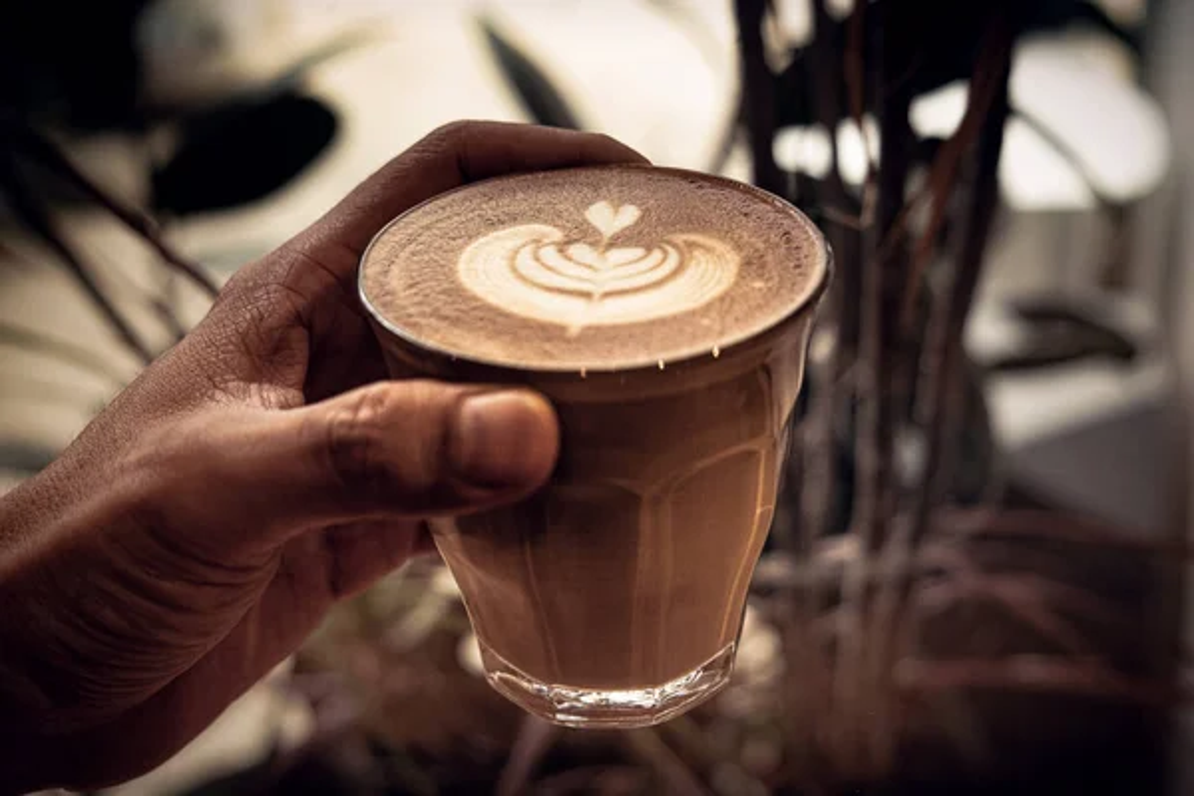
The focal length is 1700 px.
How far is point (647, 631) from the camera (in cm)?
31.6
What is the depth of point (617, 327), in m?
0.290
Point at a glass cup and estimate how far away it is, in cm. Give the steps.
Pixel: (627, 524)
Endpoints: (532, 711), (787, 205)
Span in the image = √((787 - 532)² + (711 - 205)²) = 567 px
Physical span ≈ 10.1 cm
Depth = focal length × physical span / span in the image = 1700 × 10.1 / 567 = 30.3 cm
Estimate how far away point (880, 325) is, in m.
0.398
